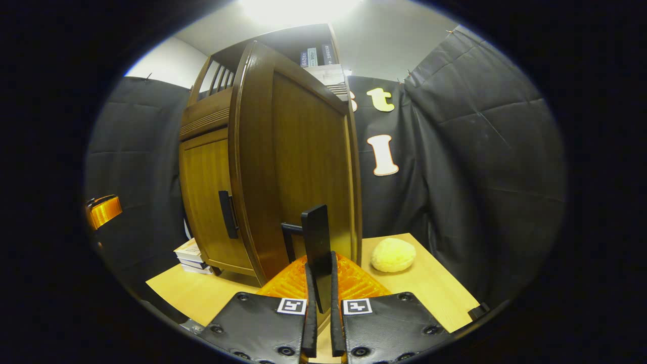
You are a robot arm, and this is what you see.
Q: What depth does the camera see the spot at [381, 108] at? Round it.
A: 43 in
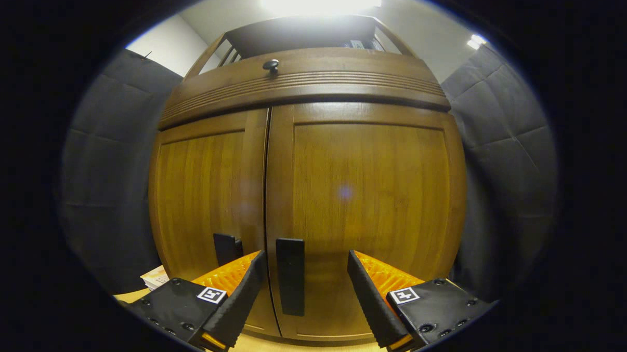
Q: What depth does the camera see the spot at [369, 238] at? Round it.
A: 7 in
